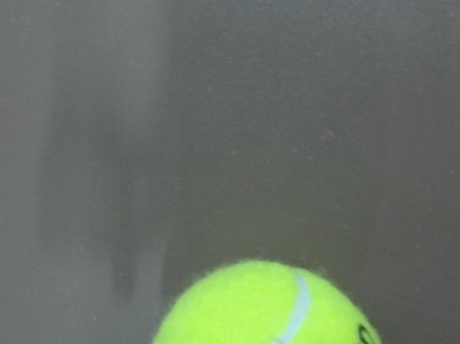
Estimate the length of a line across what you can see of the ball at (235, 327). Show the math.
Physical span ~ 6.2 cm
Opposite edges: (159, 327), (373, 327)
Apparent span = 373 - 159 = 214 px
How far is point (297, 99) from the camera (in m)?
0.194
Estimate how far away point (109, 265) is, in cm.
20.2
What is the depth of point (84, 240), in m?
0.203
